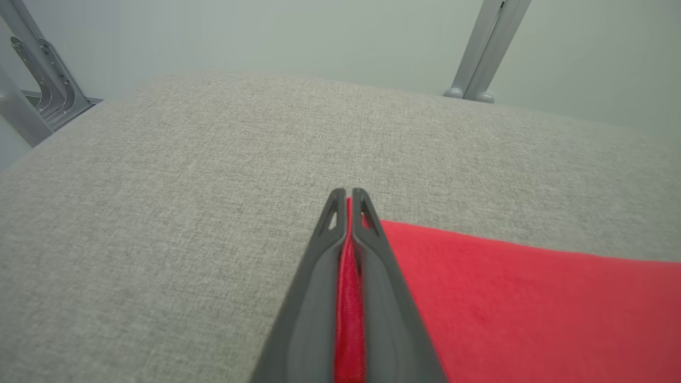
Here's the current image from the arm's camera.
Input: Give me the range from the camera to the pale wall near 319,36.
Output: 50.1 cm
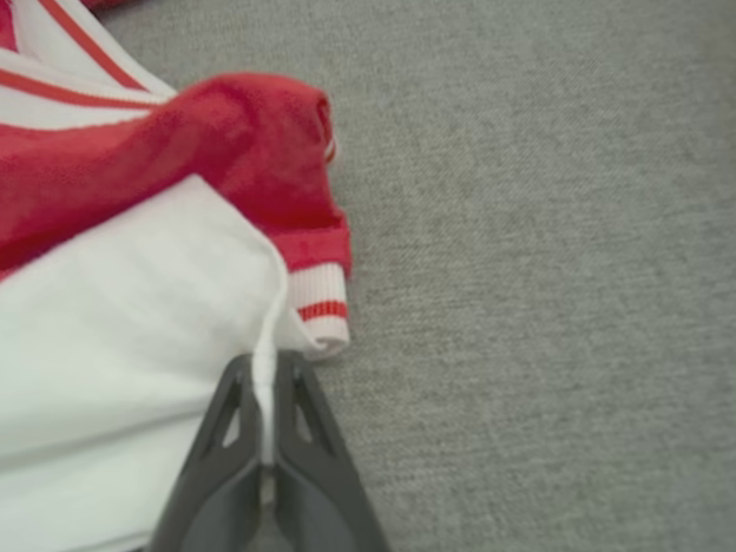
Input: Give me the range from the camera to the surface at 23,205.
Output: 10.8 cm
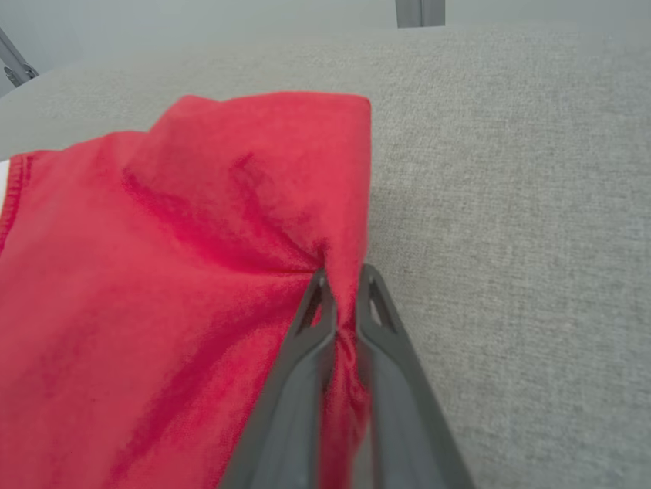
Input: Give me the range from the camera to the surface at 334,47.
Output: 28.7 cm
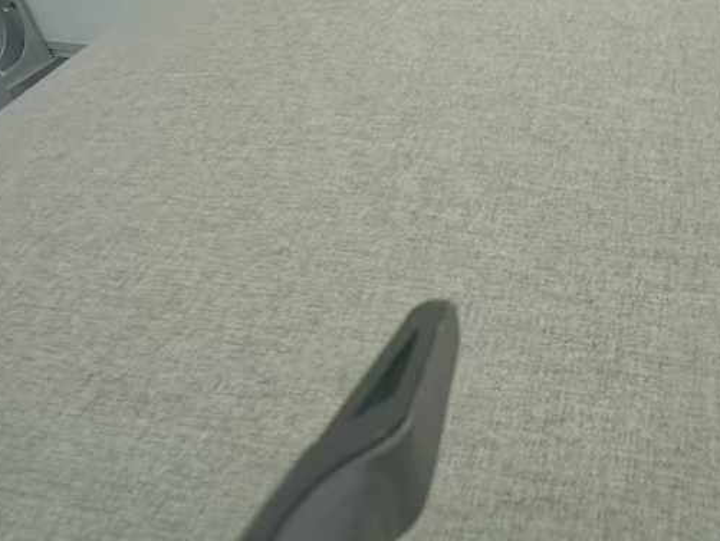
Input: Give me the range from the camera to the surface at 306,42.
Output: 31.0 cm
